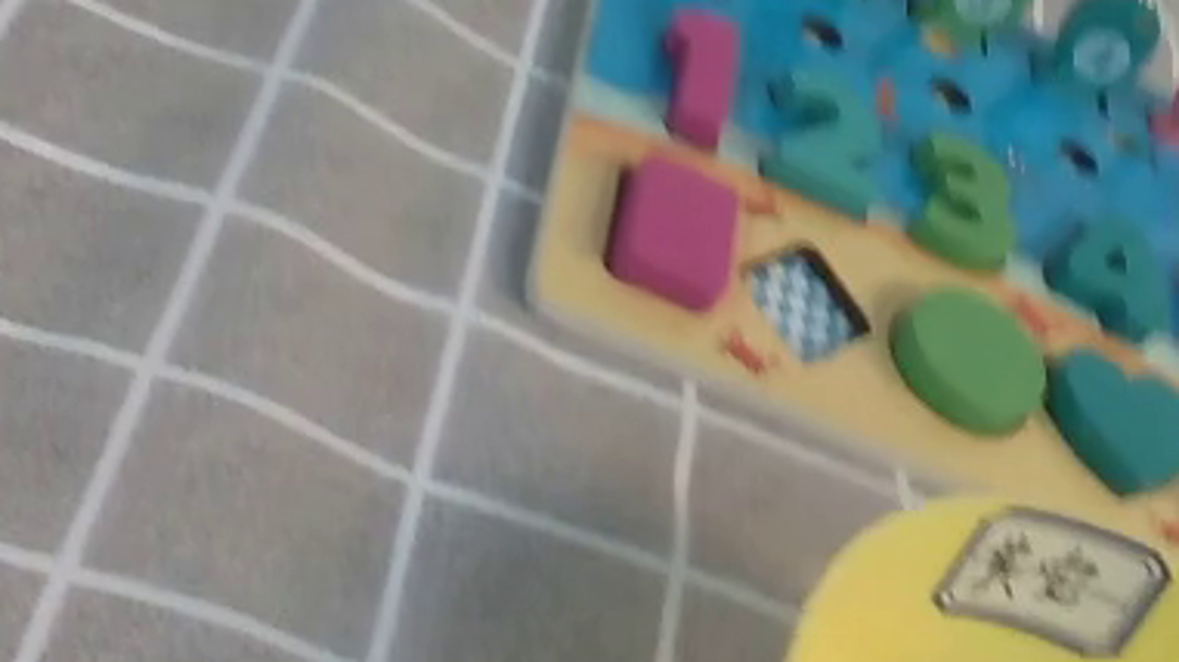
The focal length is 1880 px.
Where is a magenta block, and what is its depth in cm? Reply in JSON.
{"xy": [673, 242], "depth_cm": 36.4}
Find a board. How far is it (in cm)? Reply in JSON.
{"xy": [886, 211], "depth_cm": 41.9}
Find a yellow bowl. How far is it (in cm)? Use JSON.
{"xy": [988, 654], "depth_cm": 32.4}
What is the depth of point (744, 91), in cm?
42.5
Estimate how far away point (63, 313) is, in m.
0.297
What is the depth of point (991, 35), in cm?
49.7
